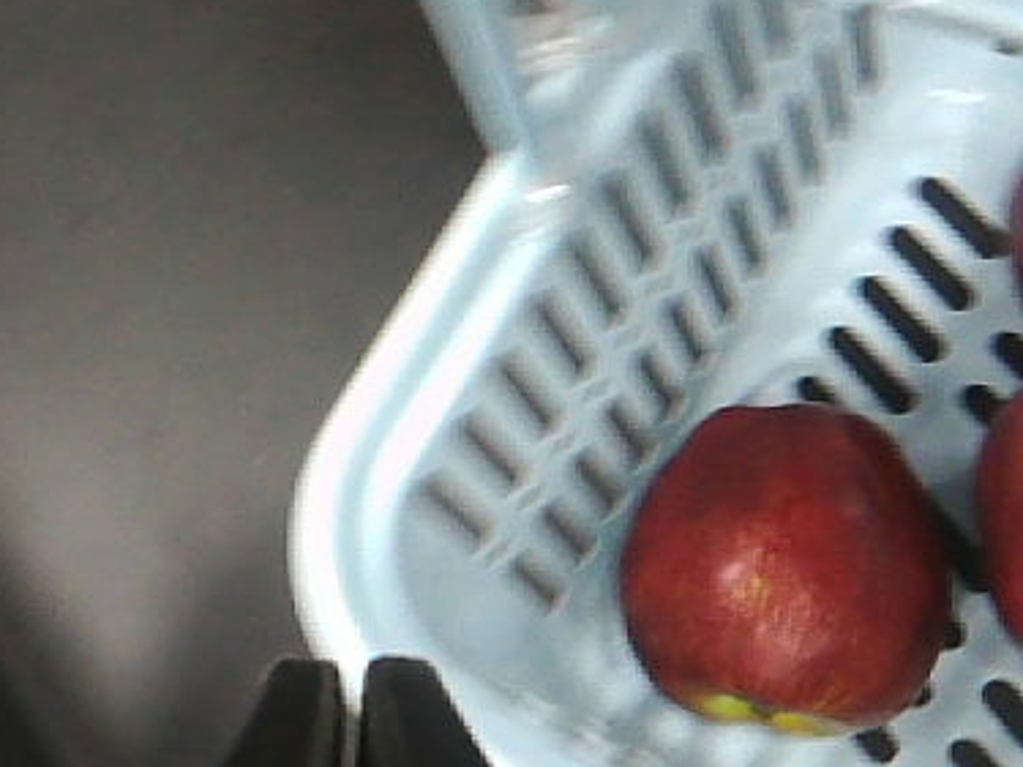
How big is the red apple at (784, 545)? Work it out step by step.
Physical size ≈ 8.4 cm
Edge pixels: (784, 408), (784, 730)
Size in the image = 730 - 408 = 322 px
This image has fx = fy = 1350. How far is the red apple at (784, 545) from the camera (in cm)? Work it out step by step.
Distance = focal length · physical size / size in the image = 1350 · 8.4 / 322 = 35.2 cm
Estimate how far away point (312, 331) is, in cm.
48.3
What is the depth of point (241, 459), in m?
0.47
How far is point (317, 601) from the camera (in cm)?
28.1
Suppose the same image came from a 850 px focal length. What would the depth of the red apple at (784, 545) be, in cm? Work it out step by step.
Distance = focal length · physical size / size in the image = 850 · 8.4 / 322 = 22.2 cm
